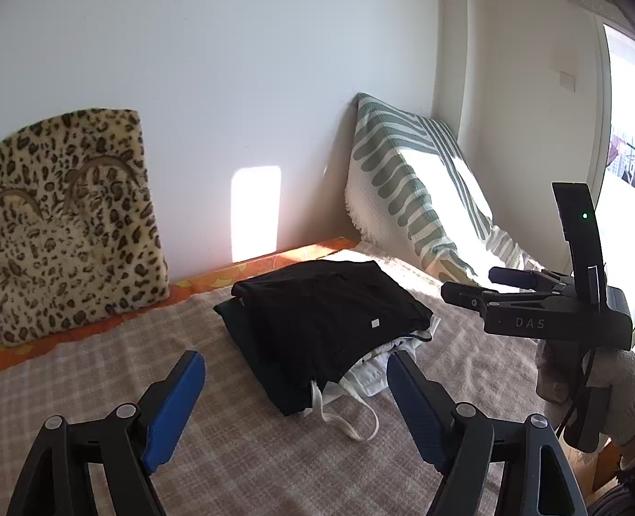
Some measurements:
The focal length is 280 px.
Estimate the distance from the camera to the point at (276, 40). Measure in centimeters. approx. 48.1 centimetres
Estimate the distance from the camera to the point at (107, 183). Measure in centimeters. approx. 33.7 centimetres
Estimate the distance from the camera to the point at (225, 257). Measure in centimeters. approx. 65.5 centimetres
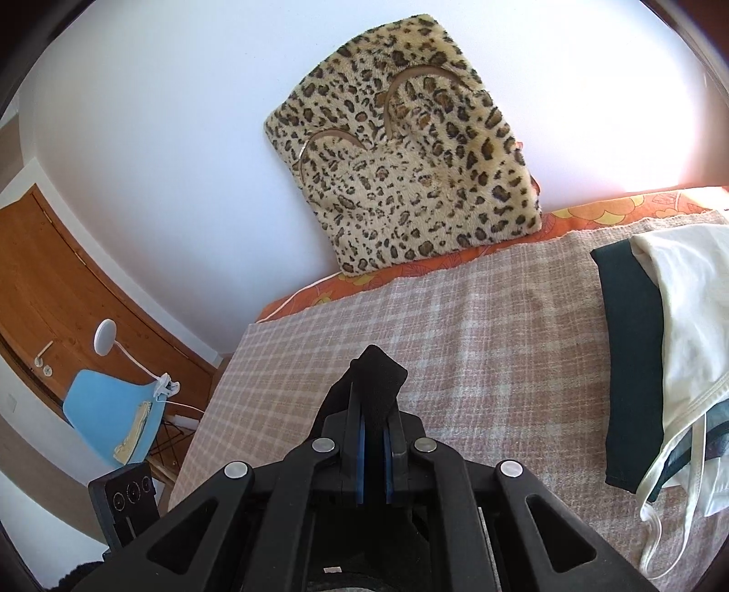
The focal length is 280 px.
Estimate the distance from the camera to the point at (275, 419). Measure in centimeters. approx. 37.9 centimetres
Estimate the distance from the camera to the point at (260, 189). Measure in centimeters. approx. 55.6 centimetres
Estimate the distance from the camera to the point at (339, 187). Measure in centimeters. approx. 42.6 centimetres
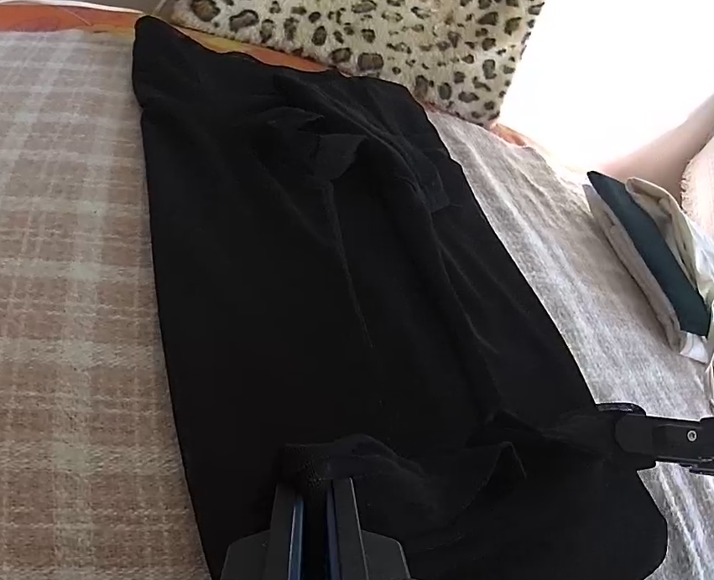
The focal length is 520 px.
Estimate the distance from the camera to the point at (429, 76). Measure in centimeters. approx. 49.2 centimetres
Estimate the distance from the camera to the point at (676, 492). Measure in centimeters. approx. 25.6 centimetres
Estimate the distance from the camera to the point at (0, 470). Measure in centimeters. approx. 11.7 centimetres
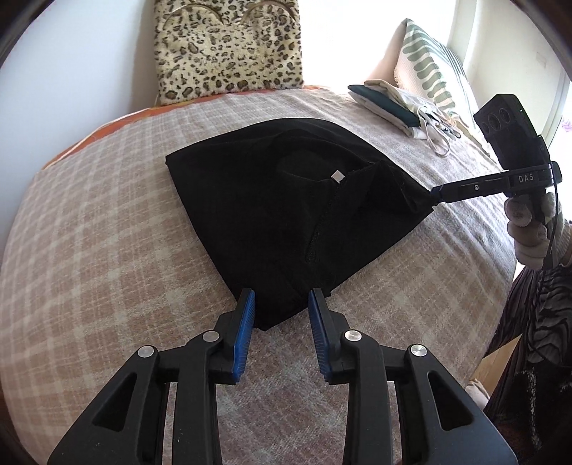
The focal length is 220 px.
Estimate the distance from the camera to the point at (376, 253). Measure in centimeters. approx. 16.4 centimetres
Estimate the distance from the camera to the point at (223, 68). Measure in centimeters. approx. 37.6 centimetres
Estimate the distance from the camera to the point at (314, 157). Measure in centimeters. approx. 21.4 centimetres
